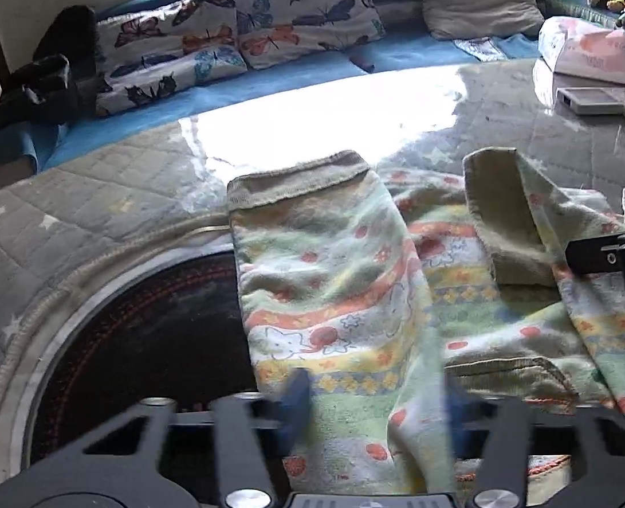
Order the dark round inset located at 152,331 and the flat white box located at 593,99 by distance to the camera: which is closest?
the dark round inset
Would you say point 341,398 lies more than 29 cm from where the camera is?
no
